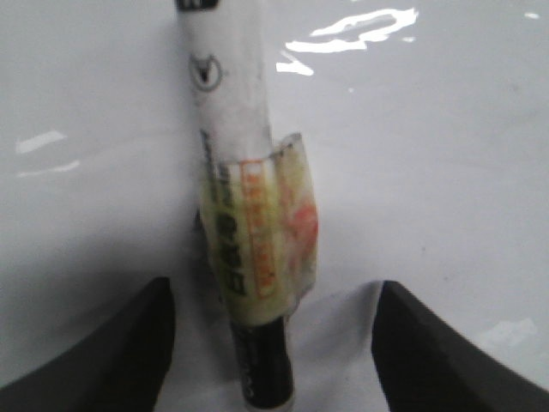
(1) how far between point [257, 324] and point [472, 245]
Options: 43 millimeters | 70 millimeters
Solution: 70 millimeters
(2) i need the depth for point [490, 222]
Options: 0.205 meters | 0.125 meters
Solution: 0.125 meters
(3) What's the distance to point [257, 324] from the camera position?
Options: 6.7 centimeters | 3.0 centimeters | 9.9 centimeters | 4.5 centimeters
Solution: 9.9 centimeters
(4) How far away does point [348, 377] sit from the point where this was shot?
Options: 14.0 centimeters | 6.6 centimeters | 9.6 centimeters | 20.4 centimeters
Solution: 14.0 centimeters
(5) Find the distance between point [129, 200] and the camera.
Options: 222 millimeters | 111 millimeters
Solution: 111 millimeters
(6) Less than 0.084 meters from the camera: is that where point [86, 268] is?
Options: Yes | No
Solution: No
